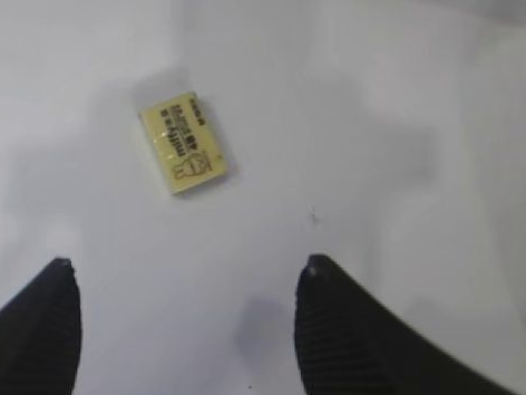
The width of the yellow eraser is 0.9 inches.
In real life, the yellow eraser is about 1.3 inches long.
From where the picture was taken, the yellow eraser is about 7.7 inches away.
